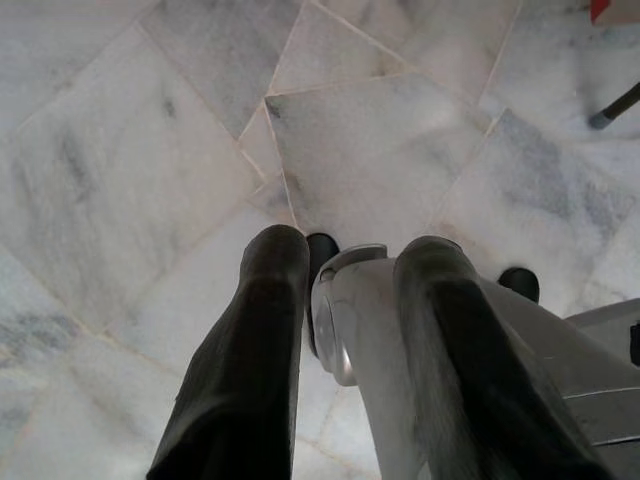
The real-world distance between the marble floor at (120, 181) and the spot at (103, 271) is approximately 14cm.
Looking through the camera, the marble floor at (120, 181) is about 63cm away.
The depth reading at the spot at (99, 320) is 64cm.
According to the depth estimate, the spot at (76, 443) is 64cm from the camera.
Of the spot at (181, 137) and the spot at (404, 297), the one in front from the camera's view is the spot at (404, 297).
